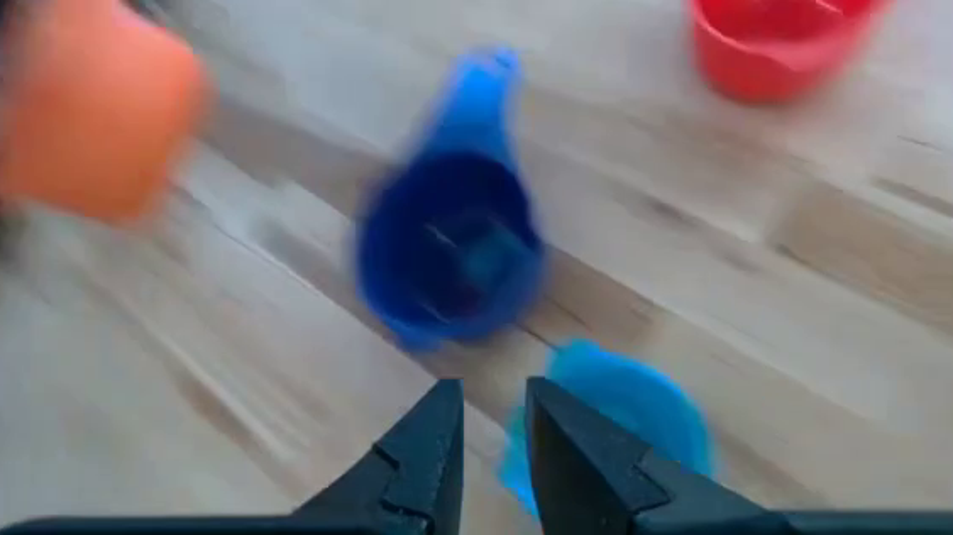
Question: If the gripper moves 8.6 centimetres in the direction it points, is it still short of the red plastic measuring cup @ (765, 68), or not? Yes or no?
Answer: Yes.

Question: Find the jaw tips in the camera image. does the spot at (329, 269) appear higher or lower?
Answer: In the camera image, the spot at (329, 269) appears higher than the jaw tips.

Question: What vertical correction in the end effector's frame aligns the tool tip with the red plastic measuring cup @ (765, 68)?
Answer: The gripper's vertical error to the red plastic measuring cup @ (765, 68), expressed in its own frame, is 6.8 centimetres up.

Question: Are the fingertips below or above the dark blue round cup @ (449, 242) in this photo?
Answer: In the photo, the fingertips are below the dark blue round cup @ (449, 242).

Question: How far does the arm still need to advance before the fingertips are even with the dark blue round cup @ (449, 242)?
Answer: The dark blue round cup @ (449, 242) is 18.1 centimetres ahead.

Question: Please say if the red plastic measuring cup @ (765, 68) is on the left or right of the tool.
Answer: Right for the red plastic measuring cup @ (765, 68).

